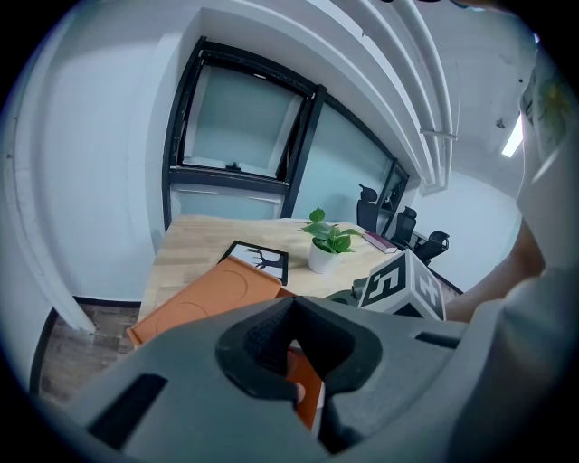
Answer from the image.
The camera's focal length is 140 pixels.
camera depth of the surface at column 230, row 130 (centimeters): 84.2
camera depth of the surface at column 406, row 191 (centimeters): 230.8
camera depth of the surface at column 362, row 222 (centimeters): 129.6
